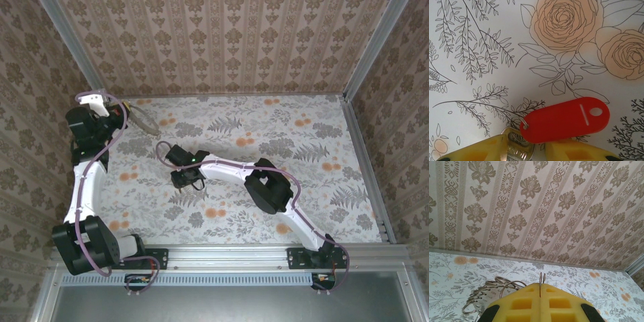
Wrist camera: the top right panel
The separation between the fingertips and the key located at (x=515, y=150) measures 0.4 inches.
